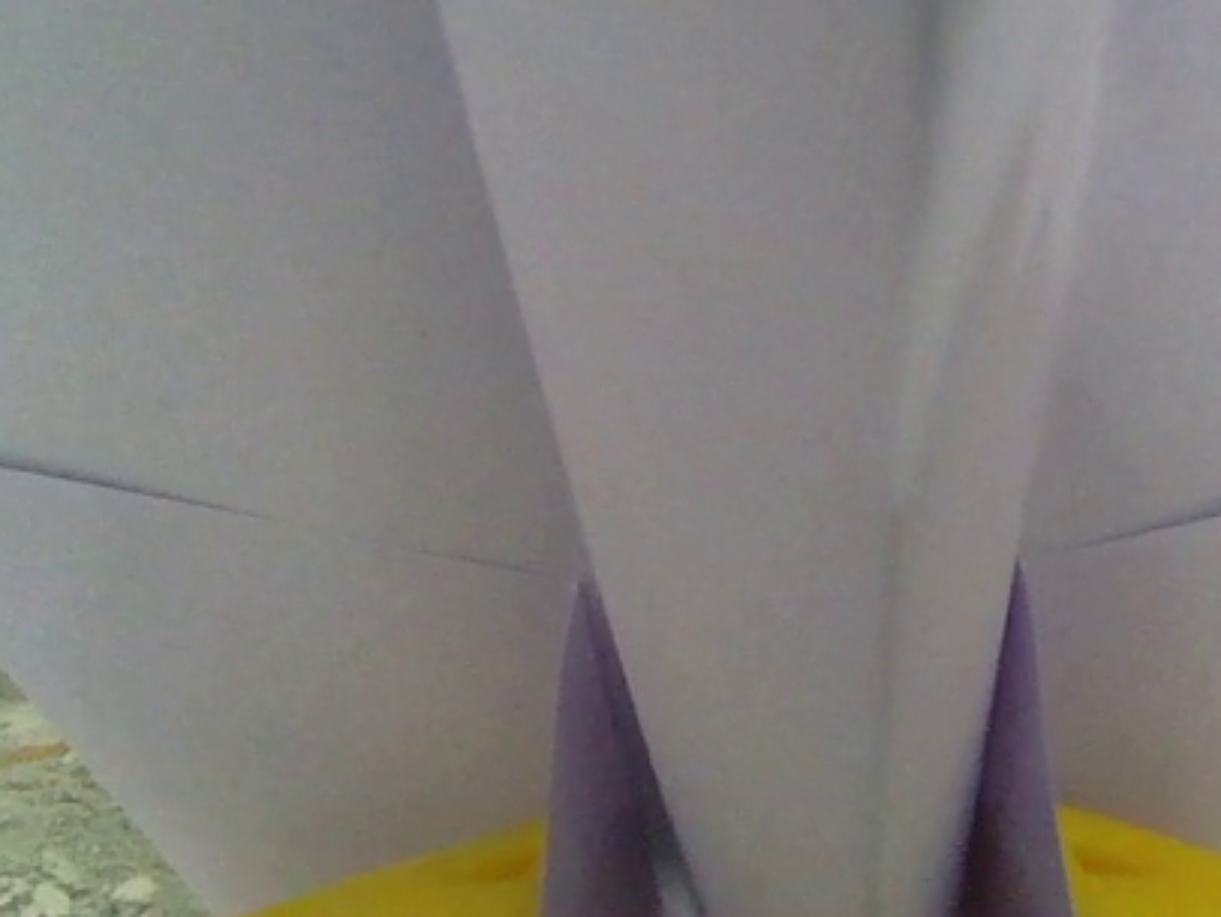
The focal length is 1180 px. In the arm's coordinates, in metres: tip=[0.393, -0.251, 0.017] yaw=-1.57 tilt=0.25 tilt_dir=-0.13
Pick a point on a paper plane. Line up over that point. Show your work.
Paper plane: pixel (768, 455)
Where the gripper would land: (798, 866)
Gap right in the picture ≈ -0.002 m
Gap up in the picture ≈ 0.037 m
Picture right, in the arm's axes = (cos(yaw), sin(yaw)) = (cos(-1.57), sin(-1.57)) = (0.001, -1.000)
Picture up, in the arm's axes = (-sin(yaw), cos(yaw)) = (1.000, 0.001)
Move = gap right × picture right + gap up × picture up = -0.002 × (0.001, -1.000) + 0.037 × (1.000, 0.001) = (0.037, 0.002) m
New position = tip + move = (0.393, -0.251) + (0.037, 0.002) = (0.430, -0.249) m
Distance to move = √(0.037² + 0.002²) = 0.037 m
Lined up before moving (within 0.02 m)? 0.037 ≥ 0.02, so no
